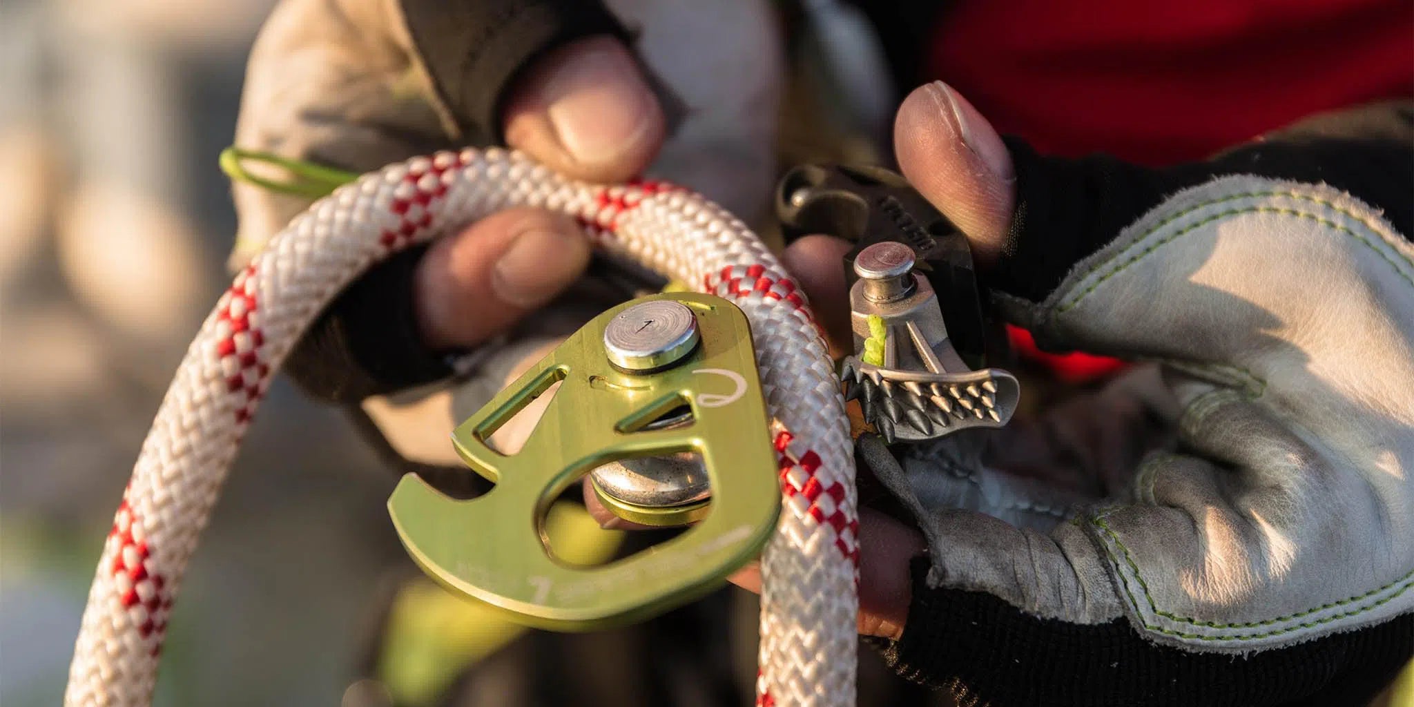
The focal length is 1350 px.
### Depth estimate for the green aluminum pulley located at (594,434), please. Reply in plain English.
The green aluminum pulley located at (594,434) has a depth from the camera of 181 millimeters.

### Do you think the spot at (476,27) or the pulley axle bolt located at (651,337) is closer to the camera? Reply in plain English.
Depth-wise, of the spot at (476,27) and the pulley axle bolt located at (651,337), the nearer is the pulley axle bolt located at (651,337).

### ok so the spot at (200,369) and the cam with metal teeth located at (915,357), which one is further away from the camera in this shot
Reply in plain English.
Measured from the camera, the farther of the spot at (200,369) and the cam with metal teeth located at (915,357) is the spot at (200,369).

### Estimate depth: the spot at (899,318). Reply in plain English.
As far as I can tell, the spot at (899,318) is 188 millimeters from the camera.

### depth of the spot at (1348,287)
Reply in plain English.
The spot at (1348,287) has a depth from the camera of 196 millimeters.

